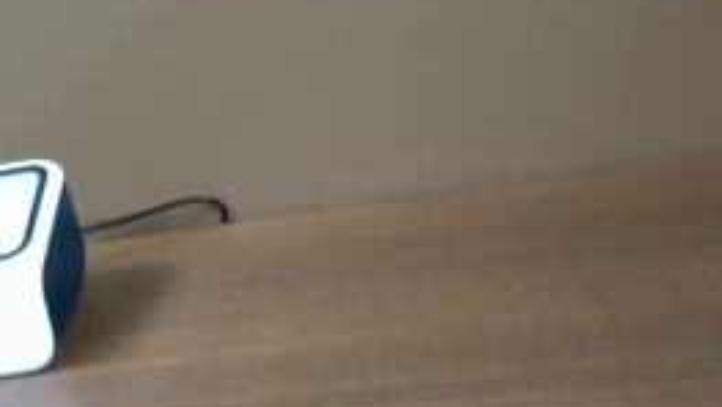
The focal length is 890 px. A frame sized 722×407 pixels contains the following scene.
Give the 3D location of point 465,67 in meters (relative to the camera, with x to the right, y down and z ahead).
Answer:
(0.067, -0.089, 0.593)

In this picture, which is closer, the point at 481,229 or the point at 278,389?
the point at 278,389

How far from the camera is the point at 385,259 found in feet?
1.798

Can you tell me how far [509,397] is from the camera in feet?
1.339

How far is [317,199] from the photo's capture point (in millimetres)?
634

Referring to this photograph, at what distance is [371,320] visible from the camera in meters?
0.487

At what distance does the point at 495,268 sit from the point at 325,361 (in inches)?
4.80

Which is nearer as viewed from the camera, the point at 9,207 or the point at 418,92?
the point at 9,207

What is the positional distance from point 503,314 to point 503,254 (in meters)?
0.066

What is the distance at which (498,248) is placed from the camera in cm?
53.9

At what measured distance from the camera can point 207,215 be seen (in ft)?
2.097

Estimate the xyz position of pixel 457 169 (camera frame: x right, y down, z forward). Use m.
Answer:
(0.065, -0.023, 0.624)

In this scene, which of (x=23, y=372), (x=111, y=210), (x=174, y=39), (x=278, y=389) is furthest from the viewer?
(x=111, y=210)

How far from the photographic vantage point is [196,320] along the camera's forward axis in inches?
20.38

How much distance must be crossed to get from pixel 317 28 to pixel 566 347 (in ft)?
0.877

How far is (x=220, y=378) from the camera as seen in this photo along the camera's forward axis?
459 millimetres

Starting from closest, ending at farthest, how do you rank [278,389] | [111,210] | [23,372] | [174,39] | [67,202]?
[278,389] → [23,372] → [67,202] → [174,39] → [111,210]

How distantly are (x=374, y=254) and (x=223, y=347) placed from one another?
0.393 feet

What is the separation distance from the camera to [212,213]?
63.8 cm

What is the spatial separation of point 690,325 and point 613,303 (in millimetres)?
41

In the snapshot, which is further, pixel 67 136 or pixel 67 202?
pixel 67 136

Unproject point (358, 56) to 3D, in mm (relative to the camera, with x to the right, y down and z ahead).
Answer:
(-3, -96, 590)

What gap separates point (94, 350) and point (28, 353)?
0.124ft
